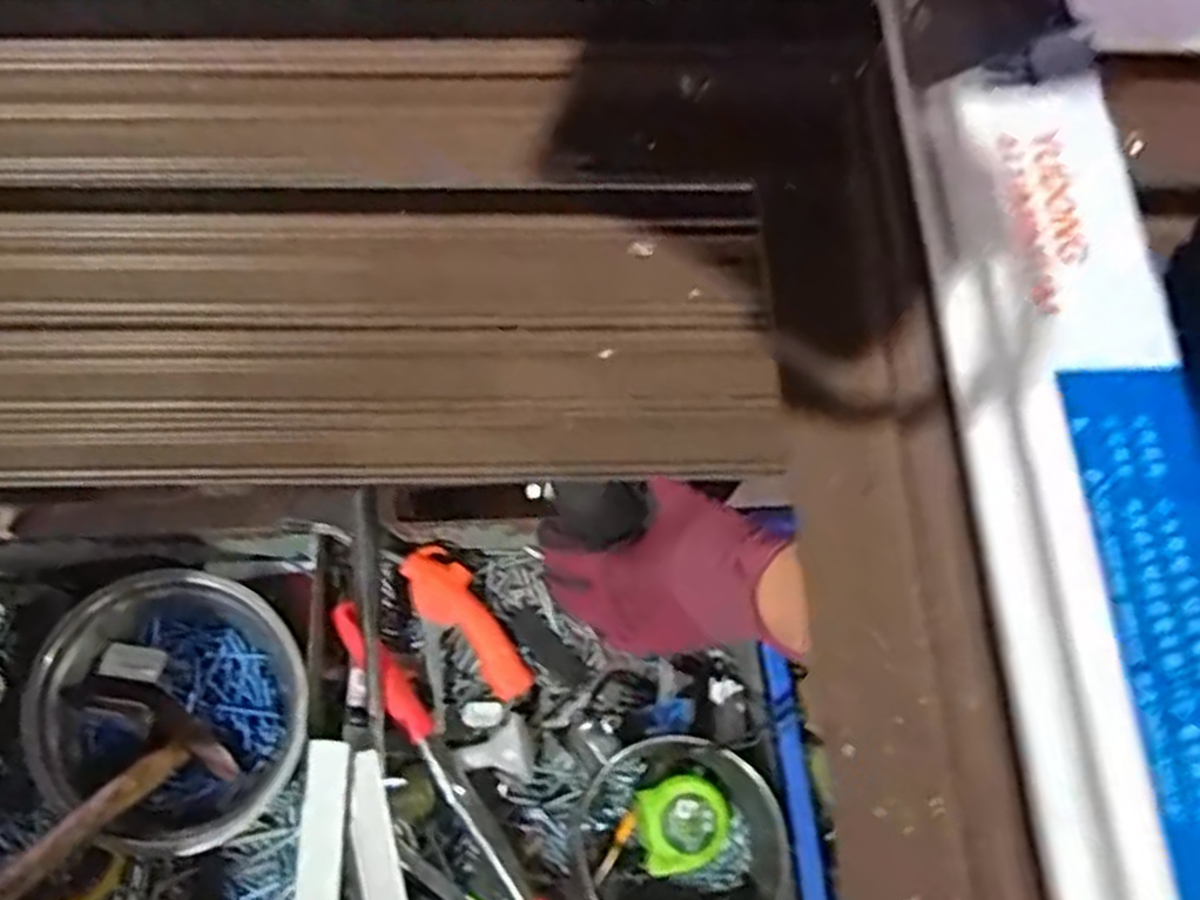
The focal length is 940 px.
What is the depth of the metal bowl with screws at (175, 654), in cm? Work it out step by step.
Edges: (19, 711), (308, 711)
Physical size ~ 22.2 cm
Apparent size = 308 - 19 = 289 px
Depth = focal length * physical size / apparent size = 940 * 22.2 / 289 = 72.2 cm
